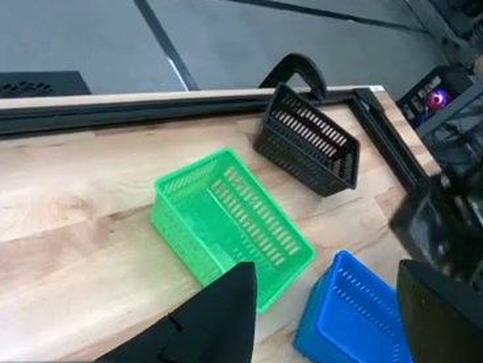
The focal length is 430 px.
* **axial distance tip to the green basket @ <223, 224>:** 345 millimeters
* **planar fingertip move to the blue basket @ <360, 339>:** right 74 millimeters and down 262 millimeters
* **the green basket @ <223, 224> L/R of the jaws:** left
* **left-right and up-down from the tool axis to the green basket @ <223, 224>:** left 83 millimeters and down 125 millimeters
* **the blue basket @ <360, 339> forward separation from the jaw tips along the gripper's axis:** 321 millimeters
